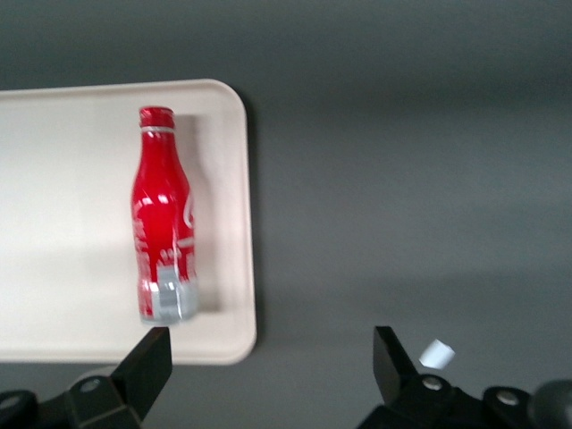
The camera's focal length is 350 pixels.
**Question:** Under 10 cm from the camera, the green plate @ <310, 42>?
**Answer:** This image doesn't seem to have a green plate in it.

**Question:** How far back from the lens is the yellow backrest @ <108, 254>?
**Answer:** No yellow backrest in view, so I can't say.

**Question:** From this vantage point, how far off is the spot at <256, 308>?
**Answer:** About 33.9 cm from the camera.

